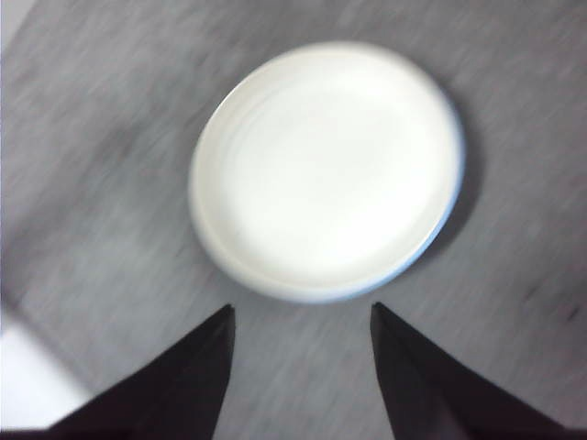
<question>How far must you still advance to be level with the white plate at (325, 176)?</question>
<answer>Around 0.211 metres to go.</answer>
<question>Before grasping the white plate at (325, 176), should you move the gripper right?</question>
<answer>yes</answer>
